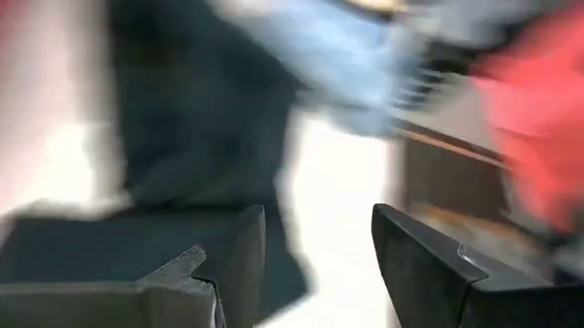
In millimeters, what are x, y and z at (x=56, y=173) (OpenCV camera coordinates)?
(-294, 12, 391)

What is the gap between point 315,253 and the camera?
1.546 feet

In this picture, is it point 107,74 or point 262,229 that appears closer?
point 262,229

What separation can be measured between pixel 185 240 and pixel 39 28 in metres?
0.390

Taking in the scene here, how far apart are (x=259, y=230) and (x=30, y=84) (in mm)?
499

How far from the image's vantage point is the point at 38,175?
383 mm

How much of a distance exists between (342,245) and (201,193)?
229 millimetres

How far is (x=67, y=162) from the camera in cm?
40.1

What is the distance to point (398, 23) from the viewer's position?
28.83 inches

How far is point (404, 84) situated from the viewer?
26.38 inches

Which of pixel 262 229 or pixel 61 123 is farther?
pixel 61 123

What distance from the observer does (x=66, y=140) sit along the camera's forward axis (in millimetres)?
412

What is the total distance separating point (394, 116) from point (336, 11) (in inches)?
9.91

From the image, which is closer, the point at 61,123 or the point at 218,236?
the point at 218,236

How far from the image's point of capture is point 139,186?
16.22 inches

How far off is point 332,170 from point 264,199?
0.494 feet

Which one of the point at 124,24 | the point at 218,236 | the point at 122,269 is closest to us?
the point at 218,236

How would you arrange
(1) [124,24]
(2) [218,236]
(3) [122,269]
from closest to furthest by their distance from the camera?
(2) [218,236] < (3) [122,269] < (1) [124,24]

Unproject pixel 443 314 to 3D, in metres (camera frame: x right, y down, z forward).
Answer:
(0.031, 0.031, 0.066)

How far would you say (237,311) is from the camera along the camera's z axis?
2.91 inches

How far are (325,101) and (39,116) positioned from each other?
437 mm

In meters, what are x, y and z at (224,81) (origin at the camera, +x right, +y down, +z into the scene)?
(-0.102, -0.124, 0.475)

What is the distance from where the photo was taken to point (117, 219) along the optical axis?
15.16 inches
